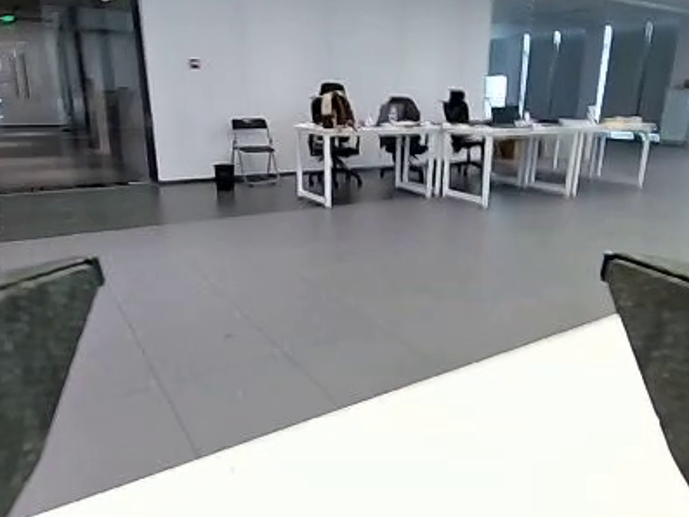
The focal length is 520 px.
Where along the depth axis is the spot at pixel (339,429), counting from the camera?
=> It's about 53.9 cm away.
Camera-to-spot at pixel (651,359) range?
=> Estimated at 7.9 cm.
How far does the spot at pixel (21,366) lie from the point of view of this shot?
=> Somewhere near 8.0 cm.
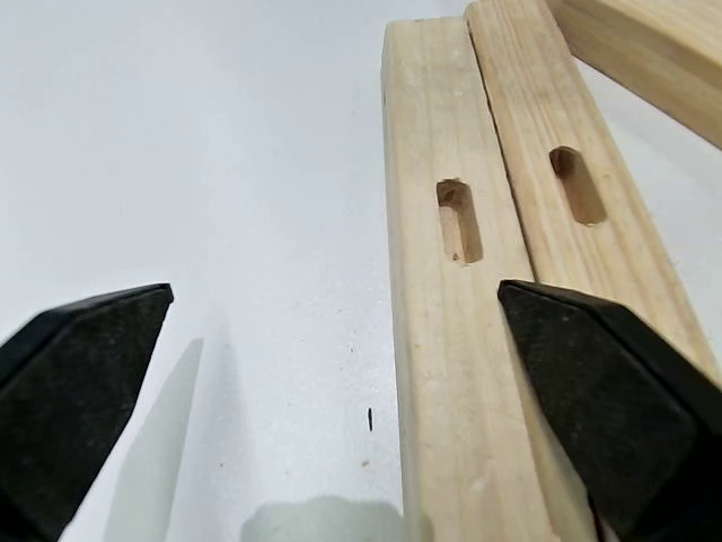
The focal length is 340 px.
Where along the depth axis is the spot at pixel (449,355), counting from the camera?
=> It's about 9.0 cm away.
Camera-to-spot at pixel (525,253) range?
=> Estimated at 10.3 cm.
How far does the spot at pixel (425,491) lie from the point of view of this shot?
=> Somewhere near 7.7 cm.
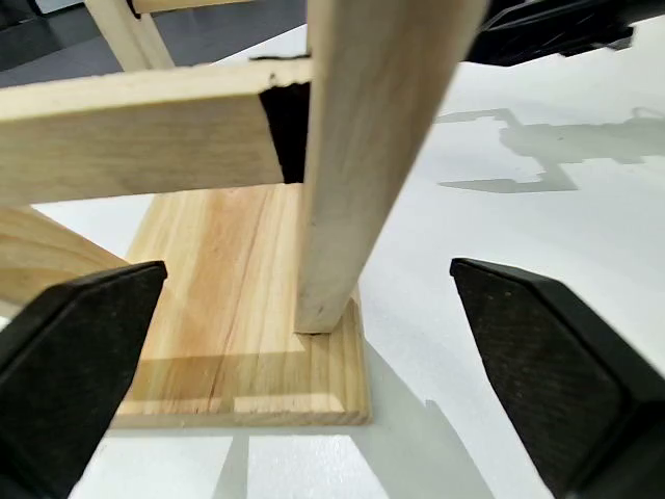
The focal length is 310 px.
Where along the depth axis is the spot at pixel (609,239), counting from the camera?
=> It's about 19.6 cm away.
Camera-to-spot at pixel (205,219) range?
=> Estimated at 22.7 cm.
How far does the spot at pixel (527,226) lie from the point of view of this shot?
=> Somewhere near 21.1 cm.
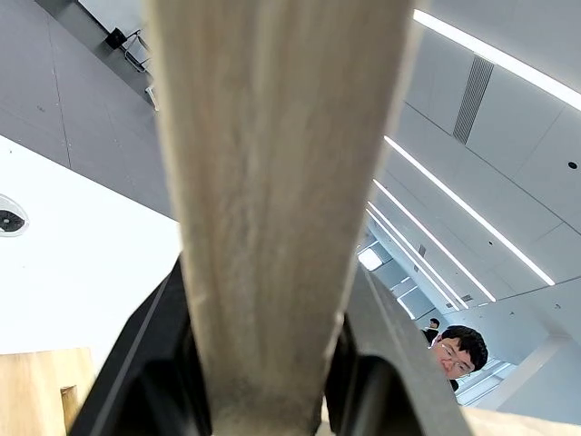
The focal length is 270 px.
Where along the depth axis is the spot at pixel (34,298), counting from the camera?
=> It's about 24.1 cm away.
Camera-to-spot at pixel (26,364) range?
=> Estimated at 19.0 cm.
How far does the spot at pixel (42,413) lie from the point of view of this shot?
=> Somewhere near 17.8 cm.
